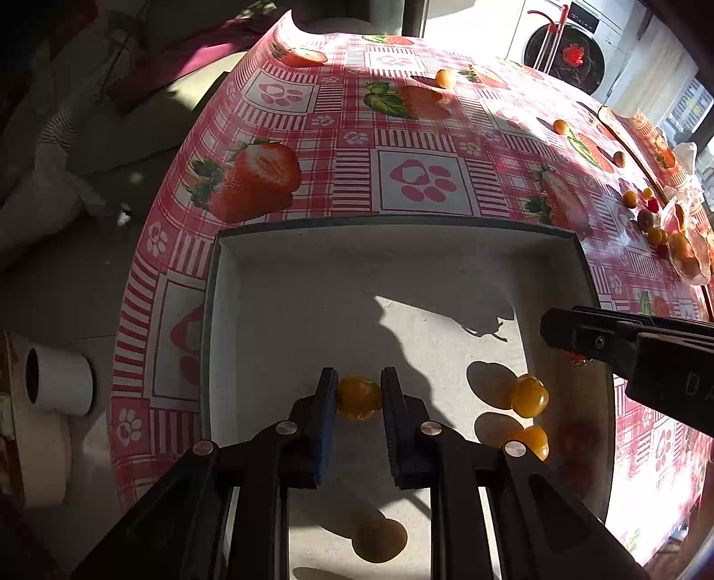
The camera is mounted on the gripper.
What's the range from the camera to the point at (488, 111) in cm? 22.3
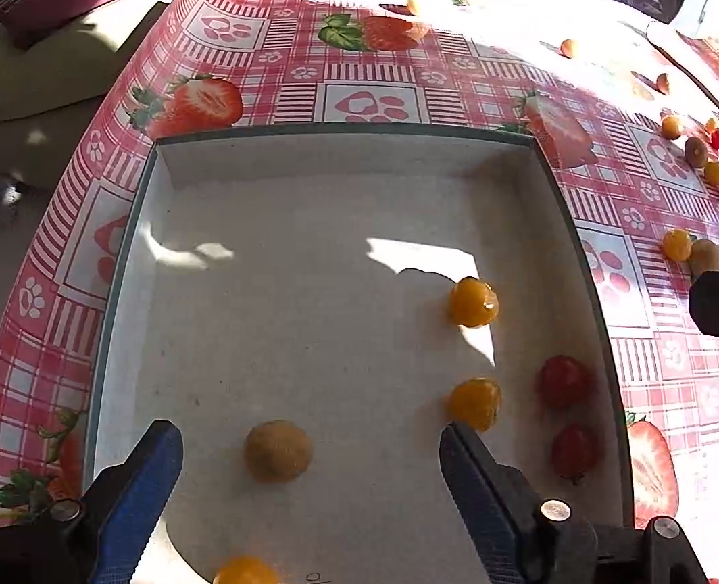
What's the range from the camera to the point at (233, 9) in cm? 33.1
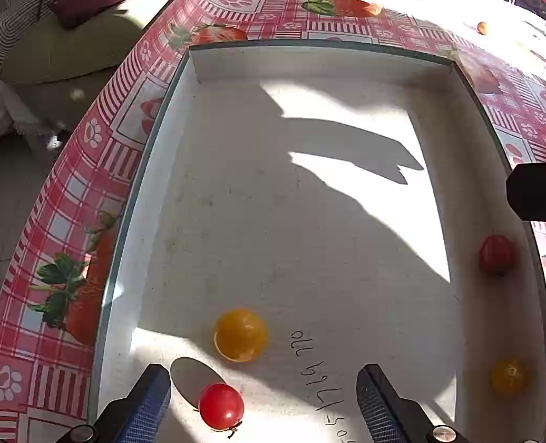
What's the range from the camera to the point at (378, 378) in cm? 9.2
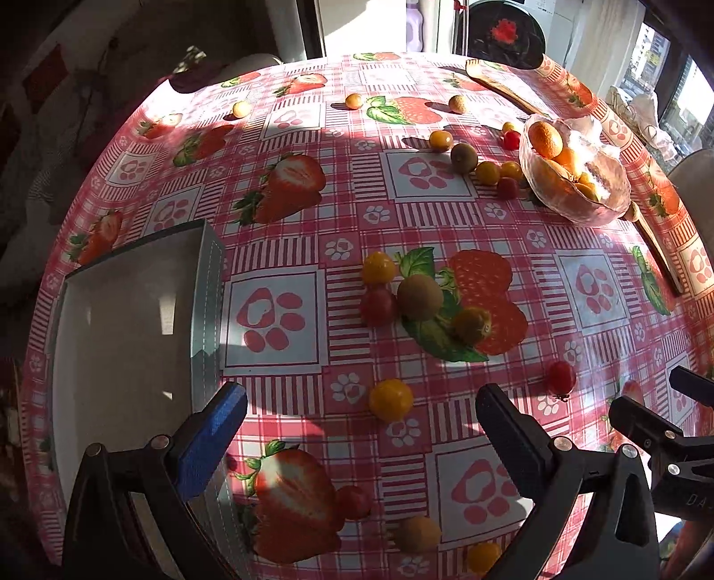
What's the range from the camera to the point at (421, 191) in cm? 20.7
